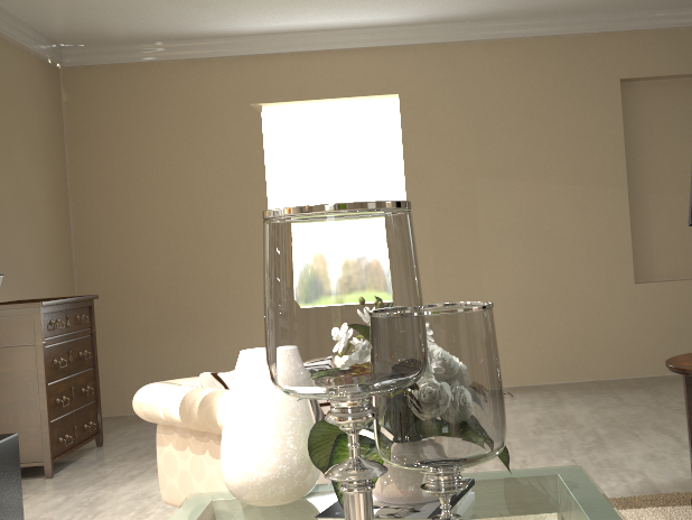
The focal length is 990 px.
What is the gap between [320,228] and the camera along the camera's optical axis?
144 cm

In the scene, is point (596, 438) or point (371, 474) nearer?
point (371, 474)

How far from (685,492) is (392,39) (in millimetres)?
3841

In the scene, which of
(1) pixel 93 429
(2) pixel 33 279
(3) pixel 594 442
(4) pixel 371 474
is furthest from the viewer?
(2) pixel 33 279

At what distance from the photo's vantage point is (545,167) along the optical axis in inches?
250

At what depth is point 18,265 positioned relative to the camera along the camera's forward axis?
563 cm

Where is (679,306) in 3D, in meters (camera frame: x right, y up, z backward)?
(2.16, -0.30, -6.30)

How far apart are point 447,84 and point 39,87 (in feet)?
8.25

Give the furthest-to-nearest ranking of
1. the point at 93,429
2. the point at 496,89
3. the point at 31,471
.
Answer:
the point at 496,89, the point at 93,429, the point at 31,471

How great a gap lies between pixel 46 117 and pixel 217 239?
4.19ft

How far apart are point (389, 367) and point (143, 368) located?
17.3 feet

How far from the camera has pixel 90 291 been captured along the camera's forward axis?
653 cm

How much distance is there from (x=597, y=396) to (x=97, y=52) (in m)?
3.80

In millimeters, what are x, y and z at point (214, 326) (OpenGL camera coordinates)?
(-844, -429, -6486)

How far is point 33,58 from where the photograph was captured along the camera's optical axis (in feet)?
19.9

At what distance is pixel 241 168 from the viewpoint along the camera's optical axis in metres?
6.47

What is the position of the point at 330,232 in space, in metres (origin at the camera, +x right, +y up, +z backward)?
(-0.02, 0.04, -1.44)

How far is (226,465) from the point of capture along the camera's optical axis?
2.47 metres

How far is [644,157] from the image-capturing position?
6.45m

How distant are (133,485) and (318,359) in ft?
10.4

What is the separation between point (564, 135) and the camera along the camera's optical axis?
634 cm

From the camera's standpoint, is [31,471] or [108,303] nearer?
[31,471]

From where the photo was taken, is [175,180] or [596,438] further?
[175,180]
